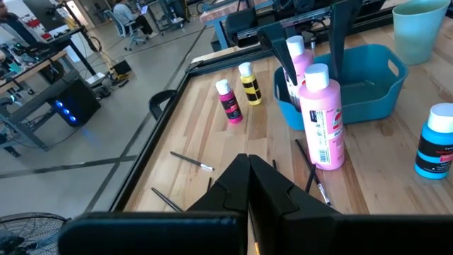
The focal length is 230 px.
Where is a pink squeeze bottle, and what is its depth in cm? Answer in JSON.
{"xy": [302, 57], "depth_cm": 34.9}
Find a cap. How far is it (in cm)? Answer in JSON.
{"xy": [441, 113], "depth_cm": 24.0}
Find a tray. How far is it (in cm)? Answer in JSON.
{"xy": [375, 71], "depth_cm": 43.8}
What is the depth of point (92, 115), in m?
3.291
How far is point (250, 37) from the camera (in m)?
0.314
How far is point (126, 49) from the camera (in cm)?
542.4
